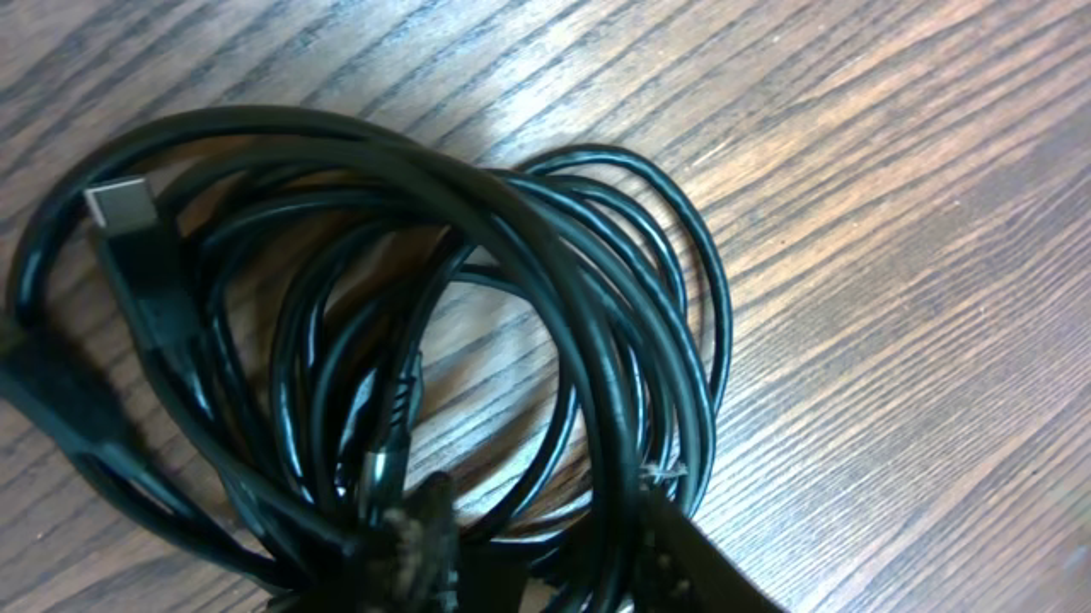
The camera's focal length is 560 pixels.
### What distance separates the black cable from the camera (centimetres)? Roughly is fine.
10

